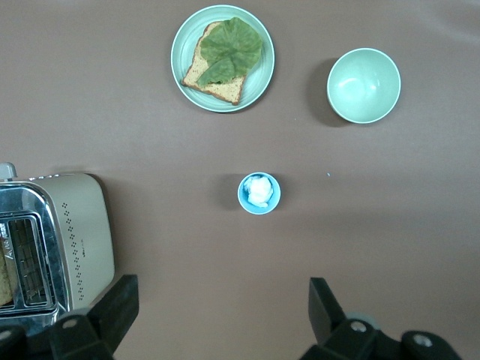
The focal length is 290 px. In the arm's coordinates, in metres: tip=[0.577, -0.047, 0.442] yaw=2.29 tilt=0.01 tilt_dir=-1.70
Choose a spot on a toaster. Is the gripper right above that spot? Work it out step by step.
Toaster: pixel (57, 253)
Where the gripper would land: (239, 200)
Gap right in the picture ≈ -0.279 m
Gap up in the picture ≈ -0.060 m
Picture right, in the arm's axes = (cos(yaw), sin(yaw)) = (cos(2.29), sin(2.29)) = (-0.659, 0.752)
Picture up, in the arm's axes = (-sin(yaw), cos(yaw)) = (-0.752, -0.659)
Move = gap right × picture right + gap up × picture up = -0.279 × (-0.659, 0.752) + (-0.060) × (-0.752, -0.659) = (0.229, -0.170) m
New position = tip + move = (0.577, -0.047) + (0.229, -0.170) = (0.806, -0.217) m
Length of the move = √(0.229² + (-0.170)²) = 0.285 m
Lined up (within 0.02 m)? 0.285 ≥ 0.02, so no
